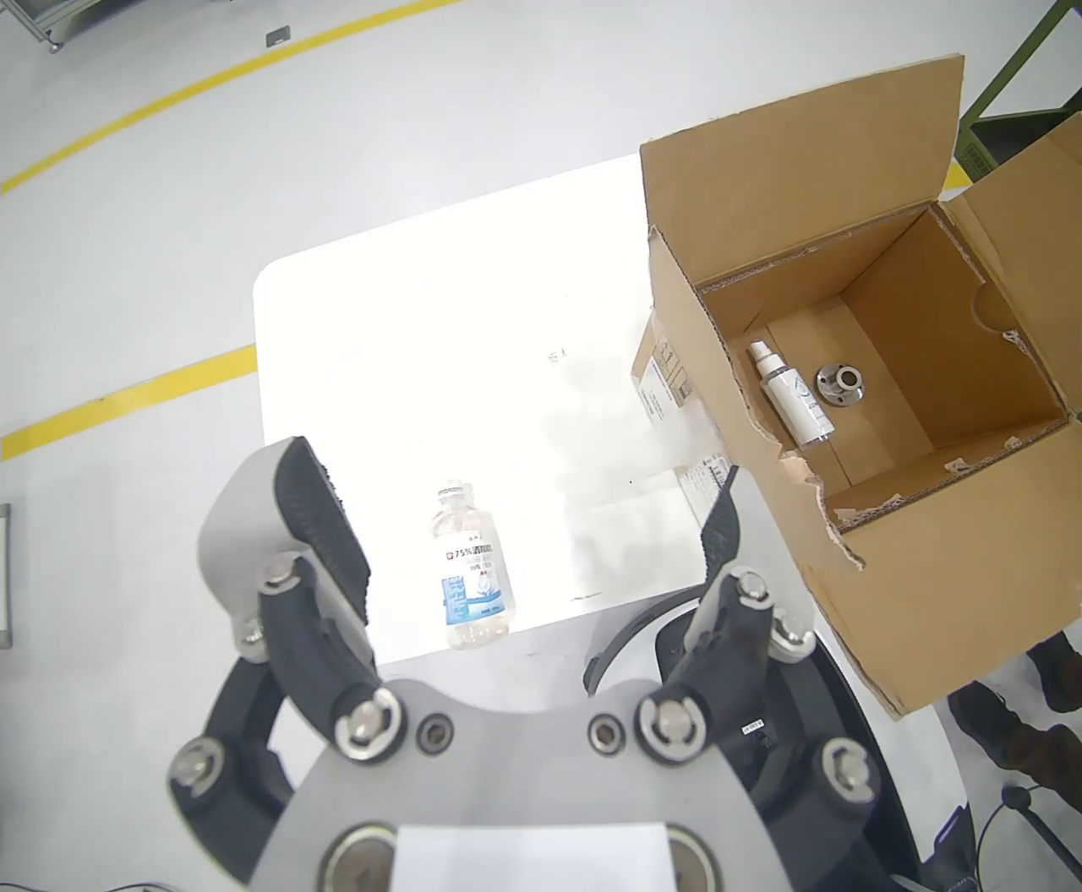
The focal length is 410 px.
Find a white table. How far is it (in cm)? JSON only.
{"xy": [404, 323], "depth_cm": 54.1}
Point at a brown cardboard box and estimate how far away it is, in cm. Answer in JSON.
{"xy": [931, 590], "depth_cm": 26.3}
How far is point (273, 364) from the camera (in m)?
0.555
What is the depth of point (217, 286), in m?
1.238
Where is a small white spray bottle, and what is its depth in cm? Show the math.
Pixel: (789, 394)
Edges: (756, 341), (819, 441)
Apparent span = √((819 - 756)² + (441 - 341)²) = 118 px
Real span ≈ 13.3 cm
Distance from the camera = focal length × real span / apparent span = 410 × 13.3 / 118 = 46.2 cm
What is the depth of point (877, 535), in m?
0.281
